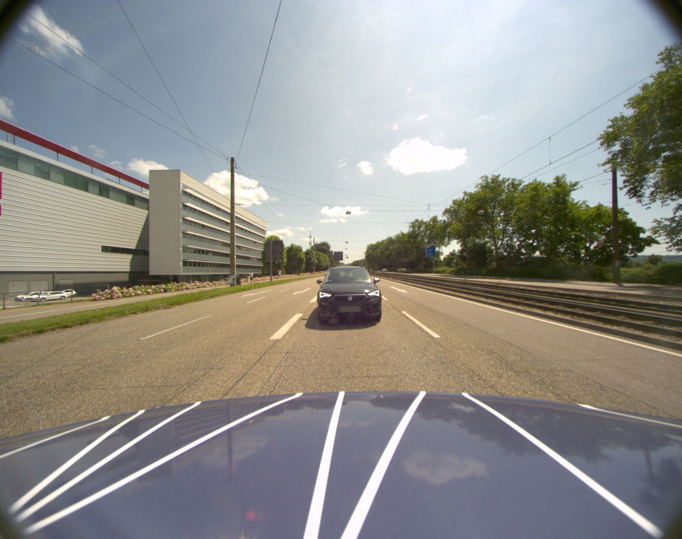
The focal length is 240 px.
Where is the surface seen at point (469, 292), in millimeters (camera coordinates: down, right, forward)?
(1332, 8401, 15819)

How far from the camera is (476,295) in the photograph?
1449cm

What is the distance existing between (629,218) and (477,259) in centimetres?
2242

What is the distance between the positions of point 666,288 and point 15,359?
32434 mm

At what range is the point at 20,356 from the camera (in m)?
5.21

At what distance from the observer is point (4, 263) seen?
39.2 m

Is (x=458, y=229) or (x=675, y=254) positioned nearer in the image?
(x=675, y=254)

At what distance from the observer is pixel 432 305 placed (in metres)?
10.1

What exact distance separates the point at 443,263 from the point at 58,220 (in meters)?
88.8

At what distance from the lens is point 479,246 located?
46839 millimetres

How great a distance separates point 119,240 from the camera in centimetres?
5857

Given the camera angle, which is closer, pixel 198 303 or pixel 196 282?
pixel 198 303

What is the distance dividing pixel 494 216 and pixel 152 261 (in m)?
71.1

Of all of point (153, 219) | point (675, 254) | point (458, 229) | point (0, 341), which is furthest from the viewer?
point (153, 219)

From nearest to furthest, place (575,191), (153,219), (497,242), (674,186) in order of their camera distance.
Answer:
(674,186)
(575,191)
(497,242)
(153,219)

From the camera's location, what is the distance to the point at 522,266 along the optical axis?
34.9m

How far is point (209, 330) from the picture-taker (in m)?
6.99

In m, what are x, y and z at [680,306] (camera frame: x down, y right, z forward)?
(1.29, 12.78, 9.07)

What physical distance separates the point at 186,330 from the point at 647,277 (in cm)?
3257

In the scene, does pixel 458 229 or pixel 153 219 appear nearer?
pixel 458 229

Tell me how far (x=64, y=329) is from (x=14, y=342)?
1066 millimetres

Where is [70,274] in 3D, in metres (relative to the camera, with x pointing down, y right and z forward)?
(0.43, -55.12, 48.61)

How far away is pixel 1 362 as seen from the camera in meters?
4.88
